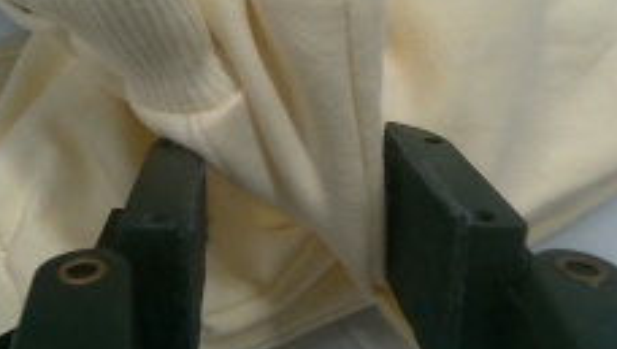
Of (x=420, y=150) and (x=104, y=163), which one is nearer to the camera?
(x=420, y=150)

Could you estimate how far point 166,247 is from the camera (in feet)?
0.24

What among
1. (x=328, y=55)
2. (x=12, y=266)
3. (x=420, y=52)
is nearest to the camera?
(x=328, y=55)

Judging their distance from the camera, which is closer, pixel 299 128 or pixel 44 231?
pixel 299 128

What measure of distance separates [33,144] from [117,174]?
0.115 feet

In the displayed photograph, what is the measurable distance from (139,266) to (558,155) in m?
0.11

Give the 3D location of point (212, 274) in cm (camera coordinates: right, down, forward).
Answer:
(-1.8, 1.9, 11.1)

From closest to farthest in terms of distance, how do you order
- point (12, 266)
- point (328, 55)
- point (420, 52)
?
point (328, 55), point (12, 266), point (420, 52)

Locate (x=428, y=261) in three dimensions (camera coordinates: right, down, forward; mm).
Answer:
(16, 12, 85)

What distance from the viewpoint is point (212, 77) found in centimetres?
8.4

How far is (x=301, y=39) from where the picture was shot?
0.256 feet

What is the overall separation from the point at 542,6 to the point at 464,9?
0.02 meters

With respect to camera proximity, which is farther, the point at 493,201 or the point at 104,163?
the point at 104,163

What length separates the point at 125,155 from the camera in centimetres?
12.6

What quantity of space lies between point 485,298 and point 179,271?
3.9 centimetres

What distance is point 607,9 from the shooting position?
0.556 feet

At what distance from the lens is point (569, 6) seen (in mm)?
168

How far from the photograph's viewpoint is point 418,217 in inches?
3.47

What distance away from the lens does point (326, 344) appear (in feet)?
0.47

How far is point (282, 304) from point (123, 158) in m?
0.05

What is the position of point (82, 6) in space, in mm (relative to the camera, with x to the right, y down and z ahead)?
(-29, -22, 72)

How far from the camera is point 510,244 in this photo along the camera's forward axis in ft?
0.25

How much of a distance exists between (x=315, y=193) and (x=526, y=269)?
0.102 ft
